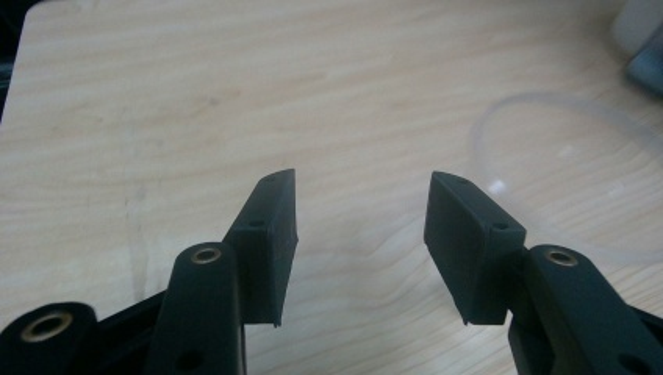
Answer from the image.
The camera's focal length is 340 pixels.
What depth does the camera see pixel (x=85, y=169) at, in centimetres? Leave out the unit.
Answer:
21.5
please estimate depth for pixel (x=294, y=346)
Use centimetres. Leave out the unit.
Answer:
16.2
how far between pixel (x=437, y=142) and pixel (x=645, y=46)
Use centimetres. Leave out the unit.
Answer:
23.1
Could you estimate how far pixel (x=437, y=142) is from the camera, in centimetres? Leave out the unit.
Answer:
24.4
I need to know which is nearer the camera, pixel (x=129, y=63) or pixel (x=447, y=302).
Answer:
pixel (x=447, y=302)
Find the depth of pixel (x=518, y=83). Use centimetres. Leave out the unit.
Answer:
29.0
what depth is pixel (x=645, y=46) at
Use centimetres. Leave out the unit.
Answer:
30.0
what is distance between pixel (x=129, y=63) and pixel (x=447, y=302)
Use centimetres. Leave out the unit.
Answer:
30.1
